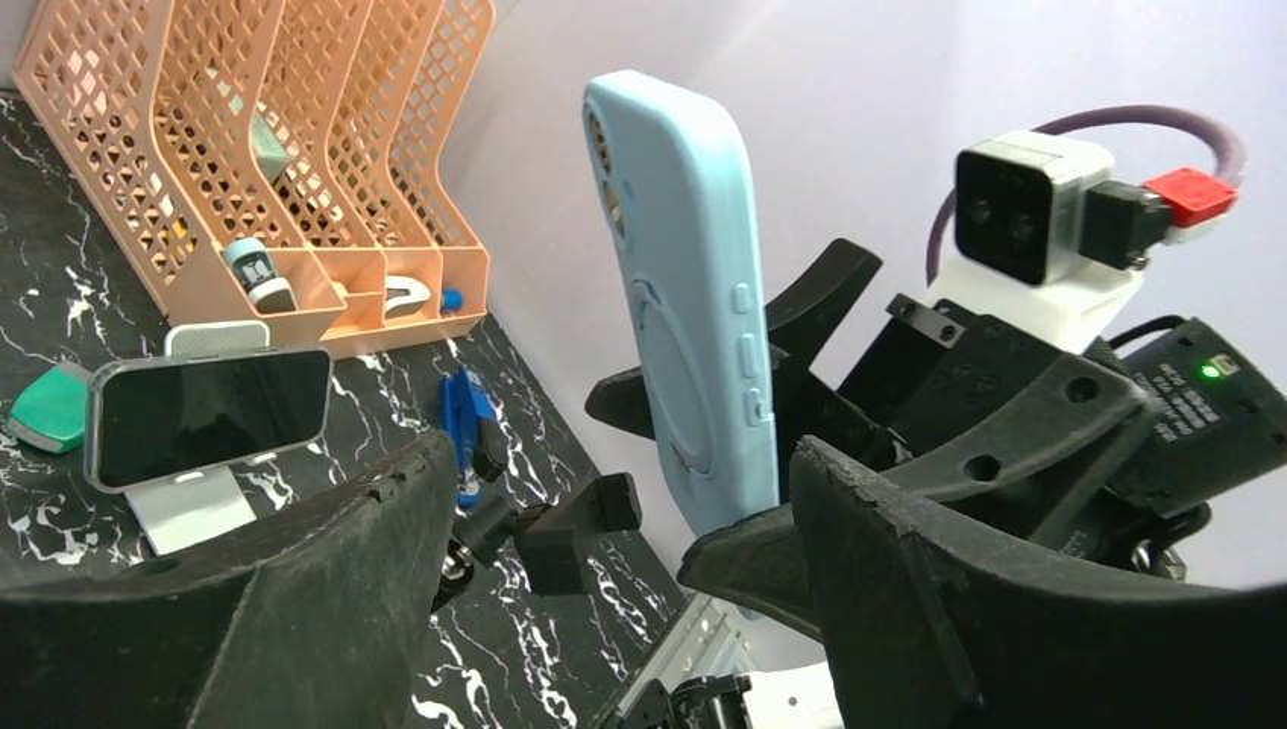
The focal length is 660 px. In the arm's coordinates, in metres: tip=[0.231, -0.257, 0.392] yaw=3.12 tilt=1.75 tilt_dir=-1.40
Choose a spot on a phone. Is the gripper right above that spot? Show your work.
Phone: pixel (190, 413)
Spot straight below the gripper: (621, 448)
Gap right in the image ~ -0.077 m
Gap up in the image ~ 0.187 m
Image right, in the arm's axes = (cos(yaw), sin(yaw)) = (cos(3.12), sin(3.12)) = (-1.000, 0.022)
Image up, in the arm's axes = (-sin(yaw), cos(yaw)) = (-0.022, -1.000)
Move = gap right * image right + gap up * image up = -0.077 * (-1.000, 0.022) + 0.187 * (-0.022, -1.000) = (0.073, -0.189) m
Target = tip + move = (0.231, -0.257) + (0.073, -0.189) = (0.304, -0.446) m
Distance to move = sqrt(0.073**2 + (-0.189)**2) = 0.203 m
Lined up (within 0.02 m)? 0.203 >= 0.02, so no
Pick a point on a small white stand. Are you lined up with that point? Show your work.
Small white stand: pixel (190, 508)
Spot straight below the gripper: (621, 448)
Gap right in the image ~ -0.041 m
Gap up in the image ~ 0.191 m, after correcting for the viewing angle (in raw pixels, the point is below the landing spot)
Image right, in the arm's axes = (cos(yaw), sin(yaw)) = (cos(3.12), sin(3.12)) = (-1.000, 0.022)
Image up, in the arm's axes = (-sin(yaw), cos(yaw)) = (-0.022, -1.000)
Move = gap right * image right + gap up * image up = -0.041 * (-1.000, 0.022) + 0.191 * (-0.022, -1.000) = (0.037, -0.192) m
Target = tip + move = (0.231, -0.257) + (0.037, -0.192) = (0.268, -0.449) m
Distance to move = sqrt(0.037**2 + (-0.192)**2) = 0.196 m
Lined up (within 0.02 m)? 0.196 >= 0.02, so no
